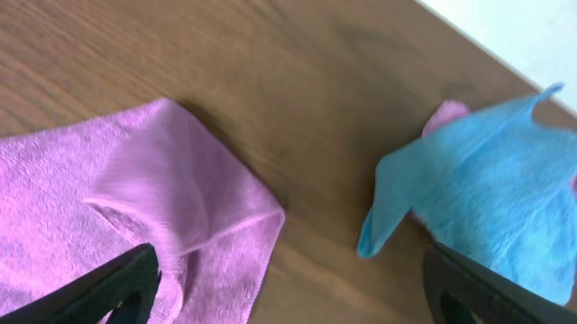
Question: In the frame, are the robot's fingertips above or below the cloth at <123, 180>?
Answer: Below.

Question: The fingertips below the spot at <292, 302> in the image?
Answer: No.

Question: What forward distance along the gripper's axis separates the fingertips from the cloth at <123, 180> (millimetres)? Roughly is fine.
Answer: 97 mm.

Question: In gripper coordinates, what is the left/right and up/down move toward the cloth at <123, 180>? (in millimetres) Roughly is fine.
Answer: Left by 108 mm and down by 20 mm.

